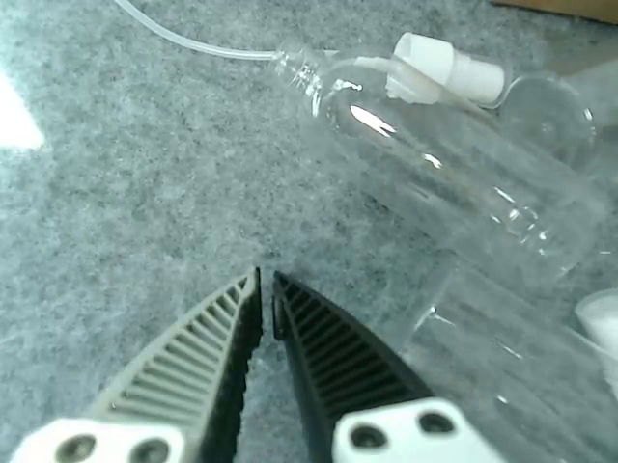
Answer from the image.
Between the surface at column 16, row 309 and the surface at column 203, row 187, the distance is 0.08 meters.
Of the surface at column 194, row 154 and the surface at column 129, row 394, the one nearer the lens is the surface at column 129, row 394.
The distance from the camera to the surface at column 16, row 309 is 0.15 meters.
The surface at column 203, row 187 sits 0.16 meters from the camera.
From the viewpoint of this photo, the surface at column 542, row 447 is 0.15 meters away.
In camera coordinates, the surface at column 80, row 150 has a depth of 0.16 meters.
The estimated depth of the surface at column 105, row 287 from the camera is 0.15 meters.
